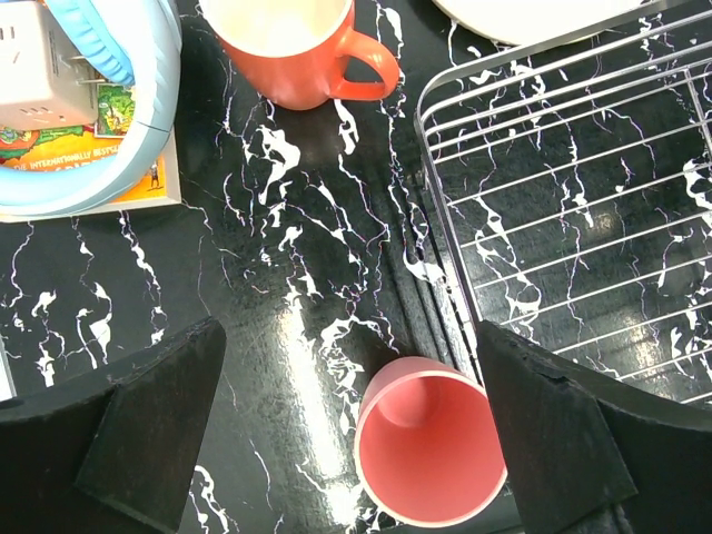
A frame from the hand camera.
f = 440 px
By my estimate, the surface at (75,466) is 6.9 centimetres from the camera.
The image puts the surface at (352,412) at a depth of 31.7 centimetres.
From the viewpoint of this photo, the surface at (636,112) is 32.3 centimetres away.
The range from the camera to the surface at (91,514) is 7.5 centimetres.
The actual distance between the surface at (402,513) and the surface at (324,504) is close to 12.4 centimetres.
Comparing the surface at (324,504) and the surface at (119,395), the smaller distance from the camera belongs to the surface at (119,395).
